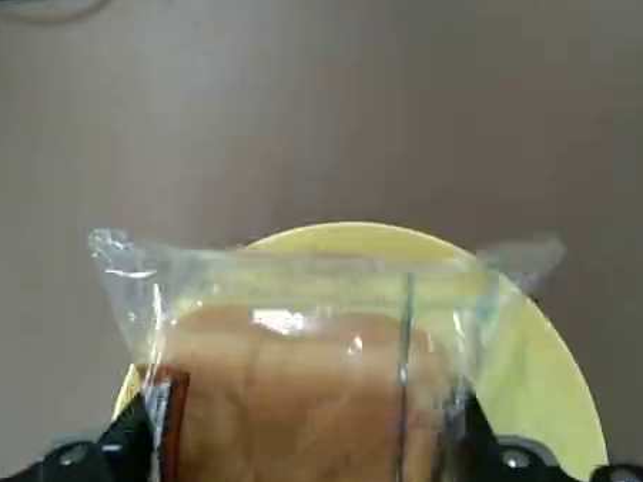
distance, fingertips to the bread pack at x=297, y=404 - 1.0 in.
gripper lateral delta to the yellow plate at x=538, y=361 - 3.3 in to the right.
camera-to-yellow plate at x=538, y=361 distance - 8.4 in.
